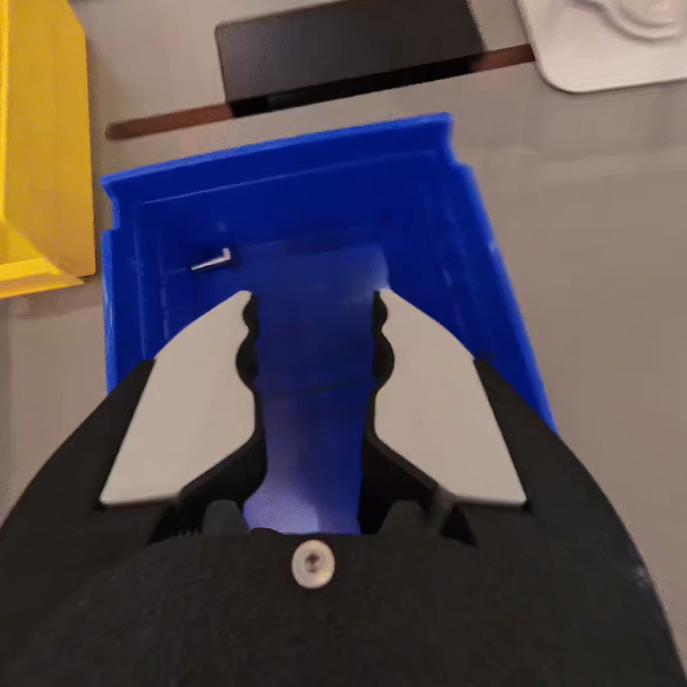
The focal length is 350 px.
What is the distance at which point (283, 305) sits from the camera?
28.6 centimetres

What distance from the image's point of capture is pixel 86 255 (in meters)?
0.270

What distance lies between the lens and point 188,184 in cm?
20.8

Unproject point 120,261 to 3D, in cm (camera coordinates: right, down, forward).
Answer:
(-13.1, -4.9, 19.2)

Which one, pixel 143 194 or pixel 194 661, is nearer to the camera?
pixel 194 661

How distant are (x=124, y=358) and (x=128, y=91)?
299mm

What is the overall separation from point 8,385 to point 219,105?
308 millimetres

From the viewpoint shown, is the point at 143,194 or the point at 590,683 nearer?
the point at 590,683

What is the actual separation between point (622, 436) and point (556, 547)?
28.7cm

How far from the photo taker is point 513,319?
0.188 meters

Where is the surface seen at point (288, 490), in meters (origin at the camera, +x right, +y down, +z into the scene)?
(-0.043, 0.106, 0.268)

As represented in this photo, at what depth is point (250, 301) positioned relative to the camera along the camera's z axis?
115 mm

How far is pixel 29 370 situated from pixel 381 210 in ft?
1.036

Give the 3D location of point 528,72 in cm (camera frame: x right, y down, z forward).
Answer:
(17.2, -25.8, 32.7)

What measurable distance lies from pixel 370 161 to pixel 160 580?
0.236 m

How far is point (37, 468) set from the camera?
0.859 ft

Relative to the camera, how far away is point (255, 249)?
0.291 meters

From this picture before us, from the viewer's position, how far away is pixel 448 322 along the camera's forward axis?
0.251 m

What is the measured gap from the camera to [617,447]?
28.4 cm

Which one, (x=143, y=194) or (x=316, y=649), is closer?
(x=316, y=649)

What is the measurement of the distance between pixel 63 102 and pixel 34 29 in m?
0.047
